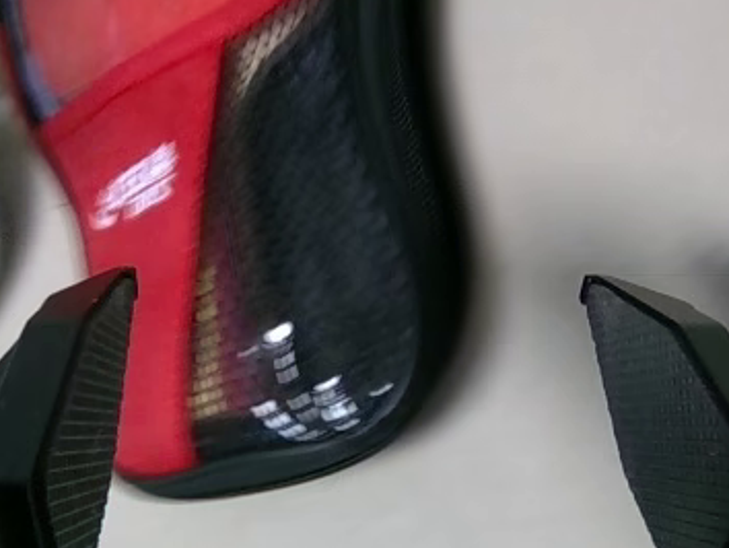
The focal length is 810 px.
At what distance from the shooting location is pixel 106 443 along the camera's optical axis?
0.368 ft

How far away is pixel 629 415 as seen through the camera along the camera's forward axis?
120mm

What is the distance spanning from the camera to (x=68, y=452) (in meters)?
0.094

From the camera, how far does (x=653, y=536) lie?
11.2 cm

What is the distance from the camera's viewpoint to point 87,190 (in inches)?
10.00

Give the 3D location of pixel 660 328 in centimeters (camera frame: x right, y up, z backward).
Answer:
(4.0, -0.7, -11.1)

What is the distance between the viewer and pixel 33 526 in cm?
8.5

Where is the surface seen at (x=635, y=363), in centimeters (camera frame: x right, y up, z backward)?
(3.9, -1.3, -11.9)

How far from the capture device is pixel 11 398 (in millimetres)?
93

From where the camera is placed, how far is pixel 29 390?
3.72 inches

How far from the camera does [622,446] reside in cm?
12.2
